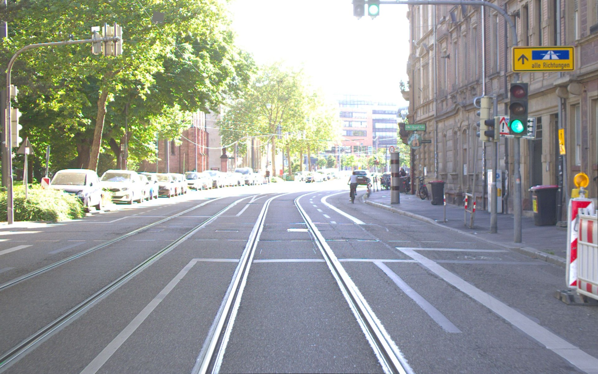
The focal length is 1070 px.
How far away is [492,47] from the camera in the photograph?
129 feet

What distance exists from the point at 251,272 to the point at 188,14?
81.8ft

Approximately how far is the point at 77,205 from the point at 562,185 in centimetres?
1576

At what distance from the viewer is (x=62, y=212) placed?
33.0m

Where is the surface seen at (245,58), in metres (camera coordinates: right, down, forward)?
(-3.35, -7.98, 68.95)

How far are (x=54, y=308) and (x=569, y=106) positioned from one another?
19.3m

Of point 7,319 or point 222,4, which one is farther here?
point 222,4

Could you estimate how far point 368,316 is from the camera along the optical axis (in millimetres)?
11377

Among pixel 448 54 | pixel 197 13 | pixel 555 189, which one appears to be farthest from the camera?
pixel 448 54

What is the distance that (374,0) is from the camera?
74.6 ft

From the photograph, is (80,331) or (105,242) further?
(105,242)

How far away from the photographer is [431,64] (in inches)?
2199

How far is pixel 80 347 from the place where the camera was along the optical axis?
365 inches

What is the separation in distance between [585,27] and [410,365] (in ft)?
69.0

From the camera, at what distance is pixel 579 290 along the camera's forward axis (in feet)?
41.1

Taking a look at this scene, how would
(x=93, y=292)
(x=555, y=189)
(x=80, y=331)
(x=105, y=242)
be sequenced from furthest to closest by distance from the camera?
(x=555, y=189), (x=105, y=242), (x=93, y=292), (x=80, y=331)

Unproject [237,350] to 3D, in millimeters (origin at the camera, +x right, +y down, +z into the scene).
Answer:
(-521, 1448, 9287)

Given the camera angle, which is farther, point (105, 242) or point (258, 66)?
point (258, 66)

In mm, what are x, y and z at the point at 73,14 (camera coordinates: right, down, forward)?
(-8879, -6677, 42498)

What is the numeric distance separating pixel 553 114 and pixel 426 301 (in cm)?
1932

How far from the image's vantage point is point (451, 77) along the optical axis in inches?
1959

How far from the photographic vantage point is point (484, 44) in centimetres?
4150

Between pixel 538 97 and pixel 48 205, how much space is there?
15.3 meters
